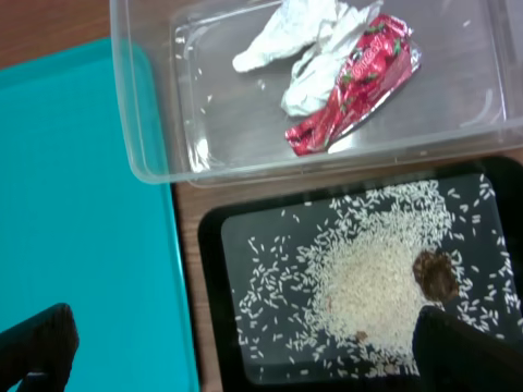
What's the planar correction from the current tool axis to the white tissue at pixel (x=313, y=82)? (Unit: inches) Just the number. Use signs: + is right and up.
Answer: [+2, +1]
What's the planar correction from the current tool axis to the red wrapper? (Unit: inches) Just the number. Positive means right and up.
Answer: [+4, +2]
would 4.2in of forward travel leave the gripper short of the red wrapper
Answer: Yep.
